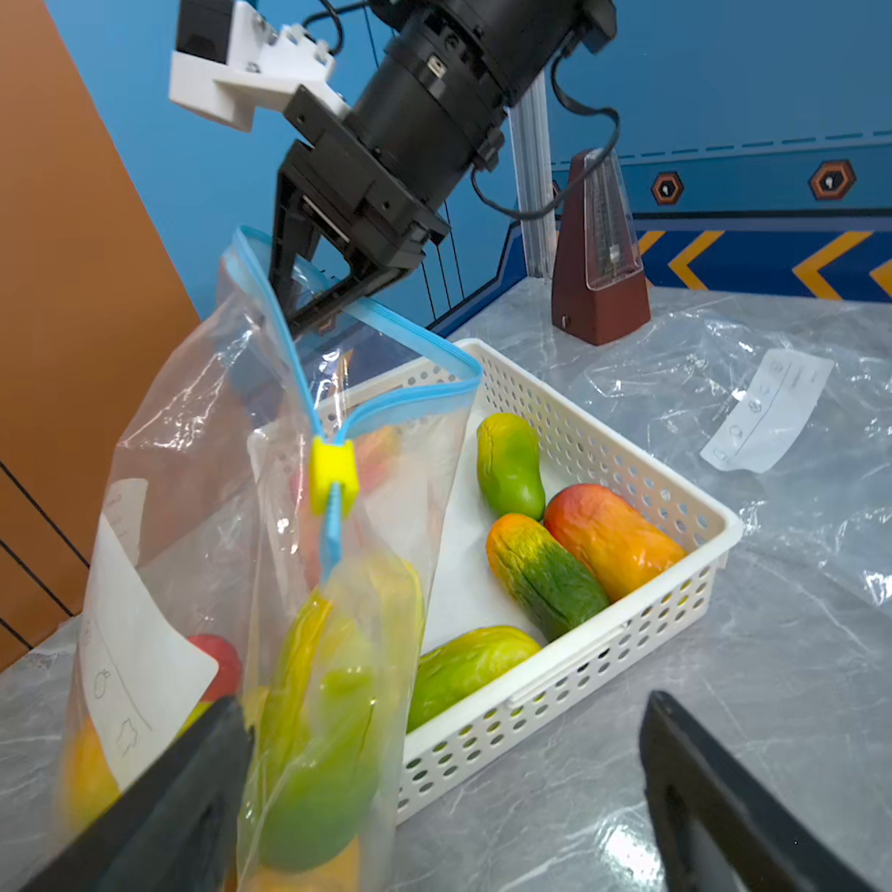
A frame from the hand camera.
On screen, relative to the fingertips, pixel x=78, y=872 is lower.
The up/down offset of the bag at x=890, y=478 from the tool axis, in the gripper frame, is 0.109 m down.
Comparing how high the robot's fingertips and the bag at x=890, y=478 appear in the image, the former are lower.
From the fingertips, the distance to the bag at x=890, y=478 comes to 0.441 m.
